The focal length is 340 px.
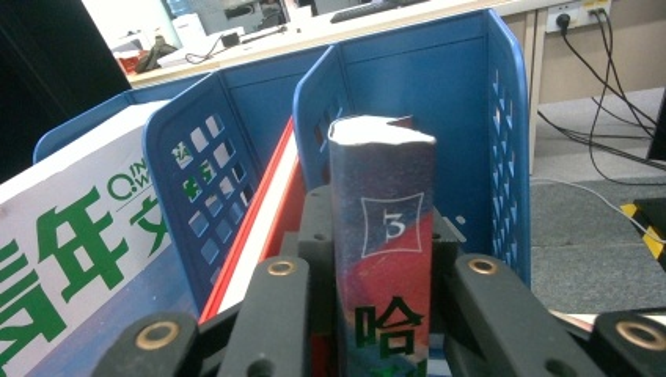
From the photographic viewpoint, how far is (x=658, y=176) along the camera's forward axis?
51.27 inches

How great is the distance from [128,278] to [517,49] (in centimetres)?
22.9

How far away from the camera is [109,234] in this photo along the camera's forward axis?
0.193 metres

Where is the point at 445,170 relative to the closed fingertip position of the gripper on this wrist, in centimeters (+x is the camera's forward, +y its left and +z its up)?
(11.8, -6.7, 1.9)

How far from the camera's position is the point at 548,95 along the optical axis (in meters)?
1.294

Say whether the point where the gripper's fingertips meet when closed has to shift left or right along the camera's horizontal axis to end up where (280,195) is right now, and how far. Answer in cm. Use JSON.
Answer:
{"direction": "left", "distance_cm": 2.5}

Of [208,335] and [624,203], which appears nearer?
[208,335]

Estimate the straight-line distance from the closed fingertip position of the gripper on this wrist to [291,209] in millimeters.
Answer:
22

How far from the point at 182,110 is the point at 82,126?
3.25 inches

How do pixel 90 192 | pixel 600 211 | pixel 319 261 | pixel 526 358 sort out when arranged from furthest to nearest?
pixel 600 211, pixel 90 192, pixel 319 261, pixel 526 358

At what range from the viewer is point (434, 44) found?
0.188 metres

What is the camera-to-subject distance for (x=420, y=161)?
0.207 feet

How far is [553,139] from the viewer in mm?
1660

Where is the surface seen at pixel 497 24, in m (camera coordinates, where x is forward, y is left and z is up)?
(0.144, -0.070, 0.070)

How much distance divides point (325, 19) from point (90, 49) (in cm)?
94.5

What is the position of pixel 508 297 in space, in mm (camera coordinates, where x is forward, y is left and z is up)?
(62, -32, -20)

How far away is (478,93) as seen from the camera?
0.640 feet

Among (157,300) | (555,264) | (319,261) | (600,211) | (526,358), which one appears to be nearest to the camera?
(526,358)

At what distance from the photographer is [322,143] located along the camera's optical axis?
163mm

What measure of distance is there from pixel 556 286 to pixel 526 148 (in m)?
1.169

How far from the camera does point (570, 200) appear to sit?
4.321 ft

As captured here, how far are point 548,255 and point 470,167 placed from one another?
3.773 feet

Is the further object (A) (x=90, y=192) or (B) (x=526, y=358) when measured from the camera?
(A) (x=90, y=192)

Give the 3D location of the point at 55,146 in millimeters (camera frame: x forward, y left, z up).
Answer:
(203, 166, 26)

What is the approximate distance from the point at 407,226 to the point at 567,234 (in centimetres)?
139.7

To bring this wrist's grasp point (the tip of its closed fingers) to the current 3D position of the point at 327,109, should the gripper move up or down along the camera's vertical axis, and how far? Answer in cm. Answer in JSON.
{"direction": "up", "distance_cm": 4.7}

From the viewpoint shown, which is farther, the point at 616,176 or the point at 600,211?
the point at 616,176
